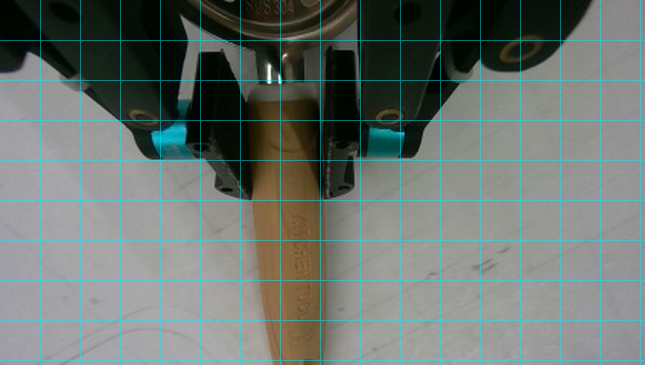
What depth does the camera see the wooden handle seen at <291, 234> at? Approx. 93mm
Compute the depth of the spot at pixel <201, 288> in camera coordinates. Approx. 126mm
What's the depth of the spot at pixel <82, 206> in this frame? Approx. 115mm
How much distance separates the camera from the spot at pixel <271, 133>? Approx. 87mm
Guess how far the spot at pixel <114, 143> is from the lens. Approx. 110mm
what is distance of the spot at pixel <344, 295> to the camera Approx. 129mm
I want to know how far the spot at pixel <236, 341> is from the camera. Approx. 132mm
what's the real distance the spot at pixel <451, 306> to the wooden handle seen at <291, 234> Approx. 81mm
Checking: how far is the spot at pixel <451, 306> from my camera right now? Approx. 133mm
